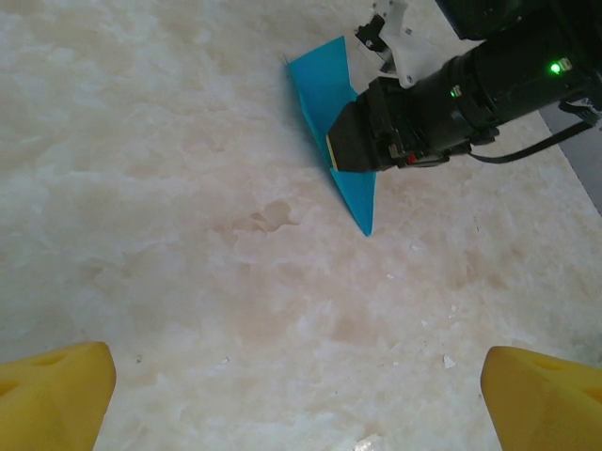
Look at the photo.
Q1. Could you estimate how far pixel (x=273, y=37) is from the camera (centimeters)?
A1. 42.1 cm

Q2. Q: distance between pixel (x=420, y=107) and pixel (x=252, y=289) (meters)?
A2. 0.188 m

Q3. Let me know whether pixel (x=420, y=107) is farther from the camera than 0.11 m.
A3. Yes

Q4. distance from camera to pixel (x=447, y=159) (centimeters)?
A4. 31.0 cm

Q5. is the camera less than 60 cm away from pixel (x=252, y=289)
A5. Yes

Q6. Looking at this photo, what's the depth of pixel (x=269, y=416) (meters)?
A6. 0.262 m

